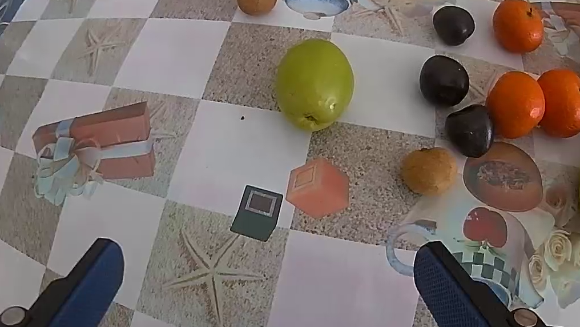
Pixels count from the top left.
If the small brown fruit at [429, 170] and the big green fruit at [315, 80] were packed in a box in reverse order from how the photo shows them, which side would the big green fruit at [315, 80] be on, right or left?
right
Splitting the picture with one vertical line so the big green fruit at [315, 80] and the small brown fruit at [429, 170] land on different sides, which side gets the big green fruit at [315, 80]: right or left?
left
